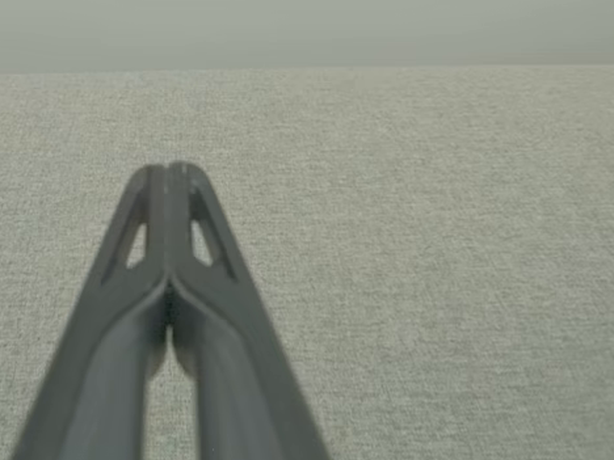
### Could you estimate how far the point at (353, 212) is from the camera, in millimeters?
around 332mm

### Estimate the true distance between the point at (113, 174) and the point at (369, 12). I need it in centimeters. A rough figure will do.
around 43cm

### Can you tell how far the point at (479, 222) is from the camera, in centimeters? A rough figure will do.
around 34cm

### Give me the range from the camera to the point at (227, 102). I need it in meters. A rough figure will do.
around 0.41m

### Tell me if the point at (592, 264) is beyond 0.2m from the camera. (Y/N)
Y

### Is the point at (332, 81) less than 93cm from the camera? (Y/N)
Y

